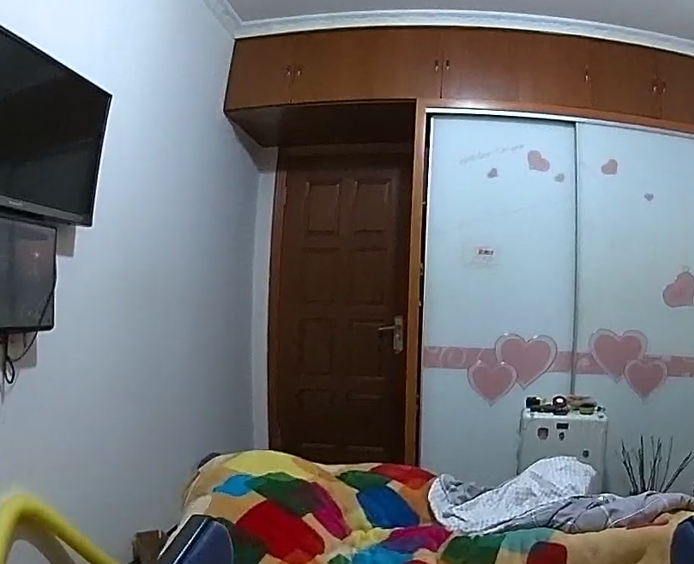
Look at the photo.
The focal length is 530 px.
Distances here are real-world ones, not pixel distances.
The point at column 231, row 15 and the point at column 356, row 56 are seventy-three centimetres apart.
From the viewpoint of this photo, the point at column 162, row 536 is one hundred eighty-eight centimetres away.
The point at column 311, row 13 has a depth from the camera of two hundred fifty-nine centimetres.
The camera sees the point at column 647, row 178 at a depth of two hundred twenty-five centimetres.
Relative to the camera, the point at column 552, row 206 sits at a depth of two hundred thirty-five centimetres.
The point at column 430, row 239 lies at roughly two hundred forty-seven centimetres from the camera.
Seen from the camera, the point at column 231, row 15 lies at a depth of two hundred fifty-four centimetres.
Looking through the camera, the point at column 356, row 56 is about two hundred fifty-eight centimetres away.
